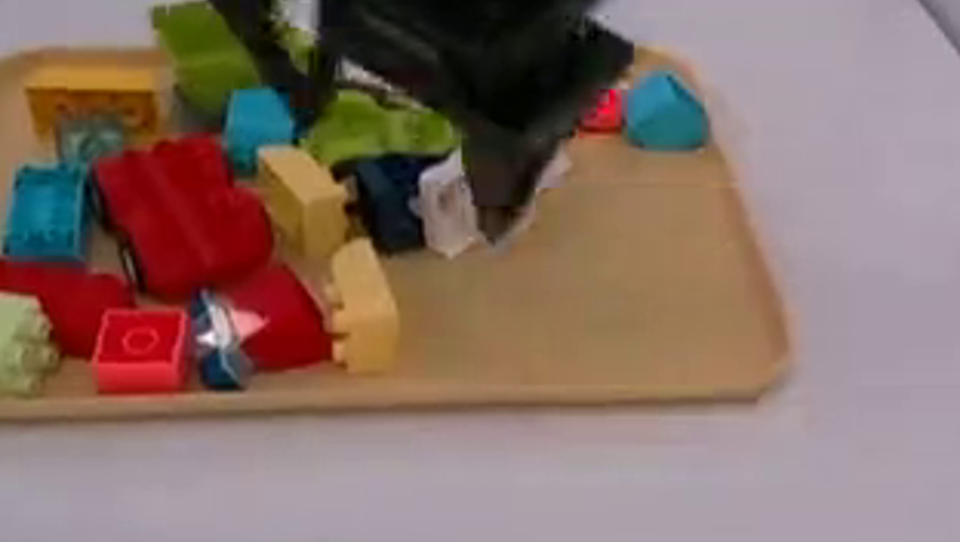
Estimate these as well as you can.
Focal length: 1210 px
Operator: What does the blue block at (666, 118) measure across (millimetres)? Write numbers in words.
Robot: Thirty-nine millimetres.
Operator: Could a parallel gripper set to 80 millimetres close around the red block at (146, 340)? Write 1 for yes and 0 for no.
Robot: 1
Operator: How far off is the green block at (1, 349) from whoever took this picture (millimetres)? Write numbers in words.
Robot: Four hundred forty-nine millimetres.
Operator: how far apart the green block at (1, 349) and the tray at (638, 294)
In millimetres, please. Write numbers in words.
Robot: Two hundred sixty-three millimetres.
